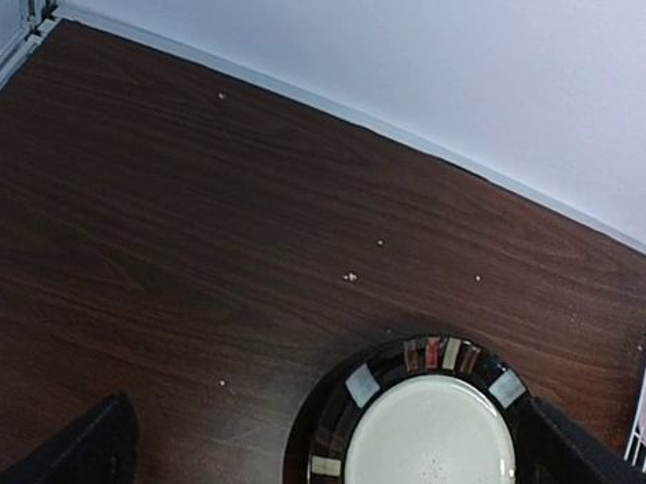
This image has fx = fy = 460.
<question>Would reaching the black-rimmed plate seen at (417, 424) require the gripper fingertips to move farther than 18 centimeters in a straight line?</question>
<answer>yep</answer>
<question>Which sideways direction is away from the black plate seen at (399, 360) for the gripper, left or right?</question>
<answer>left</answer>
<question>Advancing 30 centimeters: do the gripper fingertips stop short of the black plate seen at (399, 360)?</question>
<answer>nope</answer>
